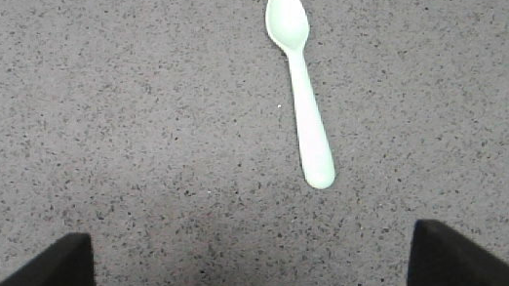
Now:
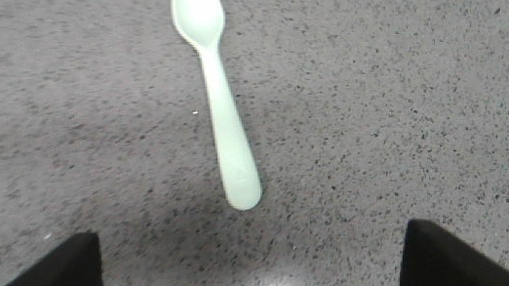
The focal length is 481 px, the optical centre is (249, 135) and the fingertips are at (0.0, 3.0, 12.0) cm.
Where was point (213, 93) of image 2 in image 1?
[296, 89]
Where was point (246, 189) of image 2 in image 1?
[322, 172]
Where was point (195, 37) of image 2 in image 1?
[284, 42]
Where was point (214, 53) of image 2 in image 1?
[299, 55]
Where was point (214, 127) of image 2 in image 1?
[296, 117]
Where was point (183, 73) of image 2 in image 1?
[271, 72]
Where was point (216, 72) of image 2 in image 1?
[301, 72]
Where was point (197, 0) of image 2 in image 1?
[287, 11]
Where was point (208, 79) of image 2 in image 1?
[293, 77]
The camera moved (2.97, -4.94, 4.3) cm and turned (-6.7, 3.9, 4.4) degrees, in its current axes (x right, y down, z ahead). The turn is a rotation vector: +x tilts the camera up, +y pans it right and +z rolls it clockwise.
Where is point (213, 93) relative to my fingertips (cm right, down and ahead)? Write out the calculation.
Match in image 1: (296, 89)
Lens distortion: small
Corrected for the turn = (296, 89) rotated by (6.7, -3.9, -4.4) degrees = (258, 29)
Disparity in y = 29 - 93 = -64 px
Pixels from centre = 29 - 135 = -106 px
Depth = (focal length × move down - pixels from centre × move ahead) / disparity = (481 × (-4.94) - (-106) × 4.3) / (-64) = (-2376.14 - (-455.8)) / (-64) = -1920.34 / (-64) = 30.0 cm
Right of the camera = (x - centre x) × depth / focal length = (213 - 249) × 30.0 / 481 = -2.2 cm
Down from the camera = (y - centre y) × depth / focal length = (93 - 135) × 30.0 / 481 = -2.6 cm
From the fingertips = (right, down, depth) - fingertips = (-2.2, -2.6, 30.0) - (0.0, 3.0, 12.0) = (-2.2, -5.6, 18.0) cm
Is that point where the fingertips would close? no
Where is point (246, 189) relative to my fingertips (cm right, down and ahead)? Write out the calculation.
Match in image 1: (322, 172)
Lens distortion: small
Corrected for the turn = (322, 172) rotated by (6.7, -3.9, -4.4) degrees = (289, 111)
Disparity in y = 111 - 189 = -78 px
Pixels from centre = 111 - 135 = -24 px
Depth = (focal length × move down - pixels from centre × move ahead) / disparity = (481 × (-4.94) - (-24) × 4.3) / (-78) = (-2376.14 - (-103.2)) / (-78) = -2272.94 / (-78) = 29.1 cm
Right of the camera = (x - centre x) × depth / focal length = (246 - 249) × 29.1 / 481 = -0.2 cm
Down from the camera = (y - centre y) × depth / focal length = (189 - 135) × 29.1 / 481 = 3.3 cm
From the fingertips = (right, down, depth) - fingertips = (-0.2, 3.3, 29.1) - (0.0, 3.0, 12.0) = (-0.2, 0.3, 17.1) cm
Is that point where the fingertips would close? no
